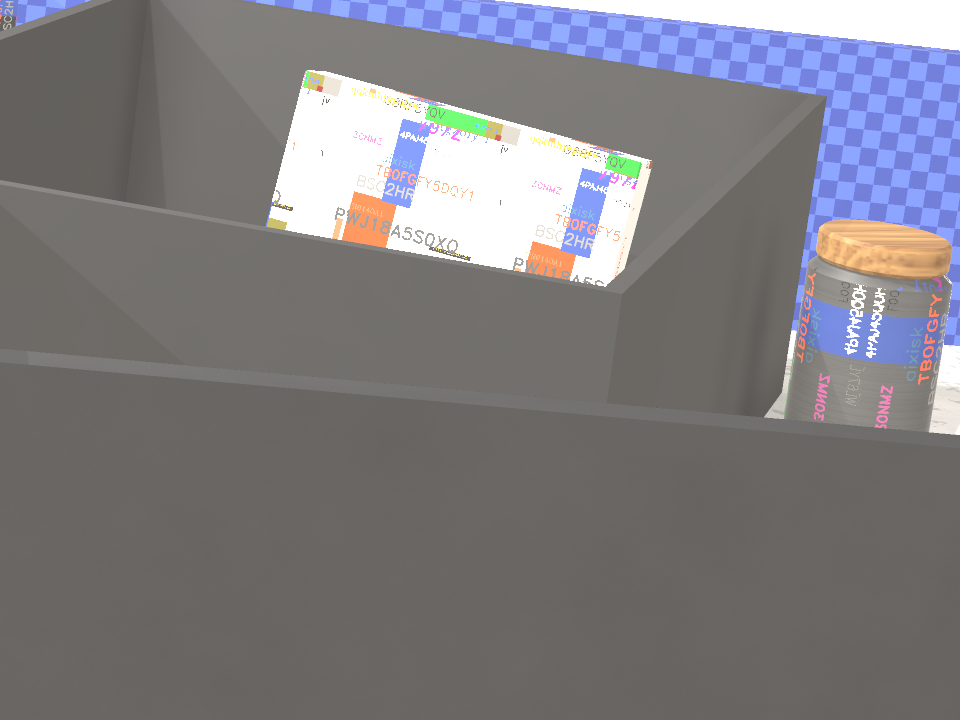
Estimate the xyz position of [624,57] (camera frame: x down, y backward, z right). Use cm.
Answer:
(-19.5, -251.5, 9.3)

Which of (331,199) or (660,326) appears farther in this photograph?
(331,199)

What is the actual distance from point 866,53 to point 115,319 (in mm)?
1004

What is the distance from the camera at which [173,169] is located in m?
2.243

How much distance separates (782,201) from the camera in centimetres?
204.7

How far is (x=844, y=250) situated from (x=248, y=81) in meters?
0.463

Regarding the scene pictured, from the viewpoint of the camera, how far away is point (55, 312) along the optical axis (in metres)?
1.643

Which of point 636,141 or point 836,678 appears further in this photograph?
point 636,141

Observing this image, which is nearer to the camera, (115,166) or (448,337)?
(448,337)

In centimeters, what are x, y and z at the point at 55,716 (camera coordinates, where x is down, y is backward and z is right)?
(13.0, -142.4, -15.5)

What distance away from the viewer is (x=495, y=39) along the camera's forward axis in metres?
2.500

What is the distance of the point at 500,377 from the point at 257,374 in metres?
0.206

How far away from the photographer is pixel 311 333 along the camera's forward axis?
1619 millimetres

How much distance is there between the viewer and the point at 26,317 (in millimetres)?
1646

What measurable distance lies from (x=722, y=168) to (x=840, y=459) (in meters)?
0.741

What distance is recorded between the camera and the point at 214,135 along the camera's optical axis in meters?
2.234

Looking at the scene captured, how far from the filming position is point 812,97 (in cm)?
214.8
